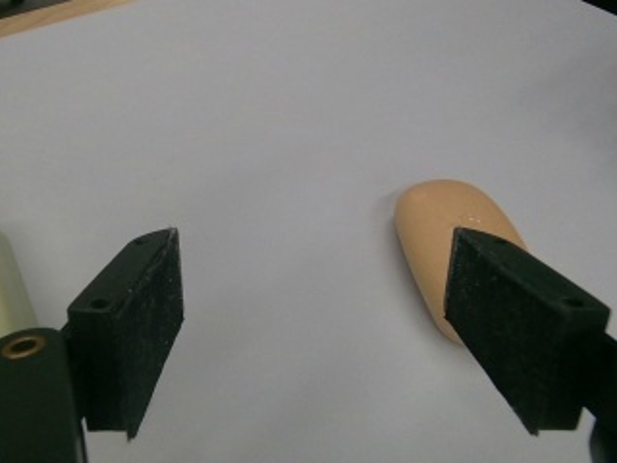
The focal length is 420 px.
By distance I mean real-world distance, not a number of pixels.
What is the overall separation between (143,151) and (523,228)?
0.224m

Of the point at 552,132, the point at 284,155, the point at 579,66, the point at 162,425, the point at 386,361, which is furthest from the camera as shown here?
the point at 579,66

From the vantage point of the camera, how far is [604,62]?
1.142ft

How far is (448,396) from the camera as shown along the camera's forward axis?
0.593ft

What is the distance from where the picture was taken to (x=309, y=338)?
0.623 ft

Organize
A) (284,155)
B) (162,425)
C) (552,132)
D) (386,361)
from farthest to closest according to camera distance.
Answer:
(552,132), (284,155), (386,361), (162,425)

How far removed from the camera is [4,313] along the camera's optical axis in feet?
0.492

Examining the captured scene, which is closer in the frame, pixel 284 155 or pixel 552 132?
pixel 284 155

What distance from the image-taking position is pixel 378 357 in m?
0.188

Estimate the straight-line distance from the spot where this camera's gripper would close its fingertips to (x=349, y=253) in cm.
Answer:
10.7

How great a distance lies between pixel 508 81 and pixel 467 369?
23.0 centimetres

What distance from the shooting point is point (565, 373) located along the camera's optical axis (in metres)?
0.070

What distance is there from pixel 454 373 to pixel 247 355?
0.295 ft

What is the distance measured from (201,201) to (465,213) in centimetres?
13.7

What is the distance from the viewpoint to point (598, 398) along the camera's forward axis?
2.70 inches

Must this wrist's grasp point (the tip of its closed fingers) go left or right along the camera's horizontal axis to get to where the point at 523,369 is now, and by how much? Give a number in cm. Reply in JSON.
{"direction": "right", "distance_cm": 3.8}

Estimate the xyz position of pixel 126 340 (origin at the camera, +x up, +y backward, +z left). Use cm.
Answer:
(-1.8, -6.7, 3.0)

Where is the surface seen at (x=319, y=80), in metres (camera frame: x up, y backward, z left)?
(0.110, -0.305, -0.007)

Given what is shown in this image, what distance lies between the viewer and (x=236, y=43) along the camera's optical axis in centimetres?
32.5

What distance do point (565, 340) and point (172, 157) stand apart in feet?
0.742

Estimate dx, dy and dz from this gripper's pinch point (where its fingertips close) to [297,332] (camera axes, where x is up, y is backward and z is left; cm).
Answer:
(-3.9, -7.7, 0.5)

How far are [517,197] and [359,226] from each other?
0.097m

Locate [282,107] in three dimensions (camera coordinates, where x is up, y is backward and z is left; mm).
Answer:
(85, -285, 18)

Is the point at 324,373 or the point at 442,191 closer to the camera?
the point at 324,373

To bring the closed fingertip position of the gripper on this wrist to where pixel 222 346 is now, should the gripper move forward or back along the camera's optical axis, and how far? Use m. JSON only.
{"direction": "forward", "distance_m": 0.070}

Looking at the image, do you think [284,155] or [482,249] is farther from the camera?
[284,155]

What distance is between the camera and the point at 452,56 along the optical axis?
1.101 ft
